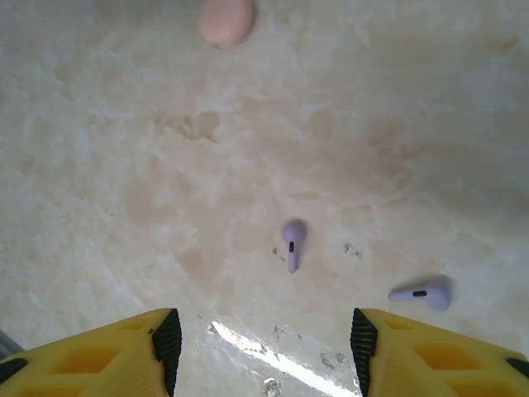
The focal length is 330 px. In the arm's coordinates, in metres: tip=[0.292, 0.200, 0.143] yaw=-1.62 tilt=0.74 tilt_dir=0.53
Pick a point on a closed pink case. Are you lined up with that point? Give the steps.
Closed pink case: at (226, 20)
Where the gripper would land, going straight down: (356, 284)
Error right in the picture ≈ -0.087 m
Error up in the picture ≈ 0.203 m
Picture right, in the arm's axes = (cos(yaw), sin(yaw)) = (cos(-1.62), sin(-1.62)) = (-0.049, -0.999)
Picture up, in the arm's axes = (-sin(yaw), cos(yaw)) = (0.999, -0.049)
Move = error right × picture right + error up × picture up = -0.087 × (-0.049, -0.999) + 0.203 × (0.999, -0.049) = (0.207, 0.077) m
Goal = tip + move = (0.292, 0.200) + (0.207, 0.077) = (0.499, 0.277) m
Length of the move = √(0.207² + 0.077²) = 0.221 m
Lined up (within 0.02 m)? 0.221 ≥ 0.02, so no
